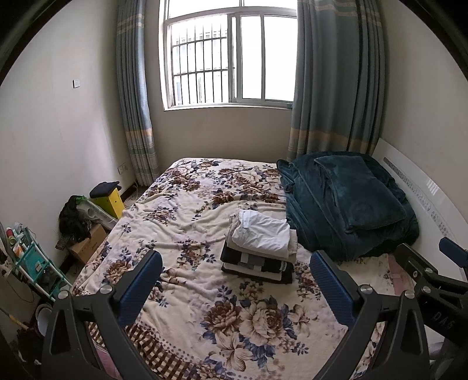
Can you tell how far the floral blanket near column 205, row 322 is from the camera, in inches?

I'd estimate 22.0 in.

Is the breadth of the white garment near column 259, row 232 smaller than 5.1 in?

no

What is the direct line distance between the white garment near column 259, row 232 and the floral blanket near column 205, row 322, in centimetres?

The distance is about 42.8 cm.

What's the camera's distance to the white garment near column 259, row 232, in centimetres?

Close to 70.9 cm.

